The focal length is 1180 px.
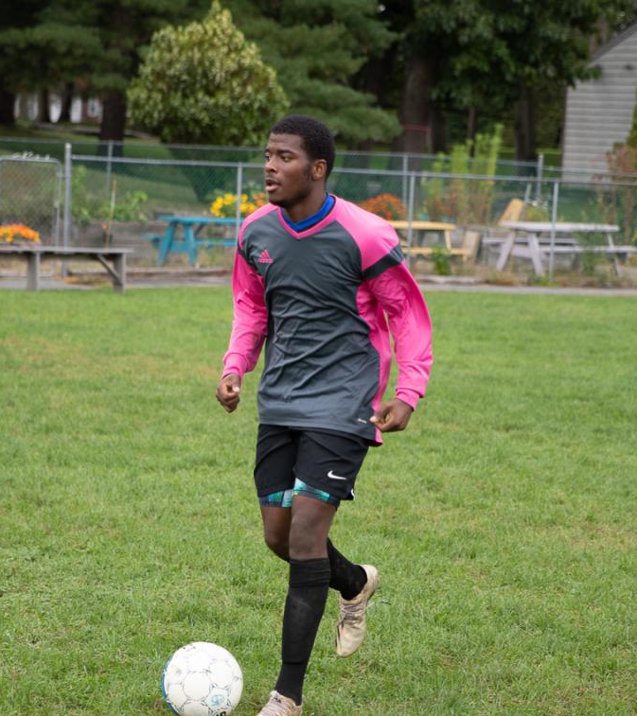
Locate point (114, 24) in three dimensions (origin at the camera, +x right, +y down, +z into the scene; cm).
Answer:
(-484, -791, 2798)

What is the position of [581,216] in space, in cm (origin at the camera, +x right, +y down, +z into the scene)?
(482, -260, 2163)

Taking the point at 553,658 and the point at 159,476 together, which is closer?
the point at 553,658

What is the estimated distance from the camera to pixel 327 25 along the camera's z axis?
96.7 ft

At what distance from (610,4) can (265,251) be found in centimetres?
3323

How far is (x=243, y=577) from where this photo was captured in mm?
5015

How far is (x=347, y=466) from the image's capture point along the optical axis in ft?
12.1

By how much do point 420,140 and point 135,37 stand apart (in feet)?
30.4

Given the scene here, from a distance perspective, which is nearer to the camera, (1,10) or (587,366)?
(587,366)

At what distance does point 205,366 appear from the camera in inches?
405

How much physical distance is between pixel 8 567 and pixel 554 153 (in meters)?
60.1

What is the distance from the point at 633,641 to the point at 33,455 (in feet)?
12.4

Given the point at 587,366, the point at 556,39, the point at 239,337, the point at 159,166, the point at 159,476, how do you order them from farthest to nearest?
the point at 556,39
the point at 159,166
the point at 587,366
the point at 159,476
the point at 239,337

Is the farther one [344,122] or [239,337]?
[344,122]

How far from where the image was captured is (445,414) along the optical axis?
861 centimetres

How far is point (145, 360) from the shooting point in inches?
407

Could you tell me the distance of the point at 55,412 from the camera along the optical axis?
8.13 metres

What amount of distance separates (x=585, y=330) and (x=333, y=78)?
16.9 meters

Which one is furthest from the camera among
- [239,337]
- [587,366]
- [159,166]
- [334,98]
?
[334,98]

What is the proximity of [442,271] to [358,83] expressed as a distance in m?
24.9

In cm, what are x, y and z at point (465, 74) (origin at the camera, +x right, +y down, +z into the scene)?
(418, -808, 3363)

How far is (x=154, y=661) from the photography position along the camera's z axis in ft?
13.4

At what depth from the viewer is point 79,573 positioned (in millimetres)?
4982
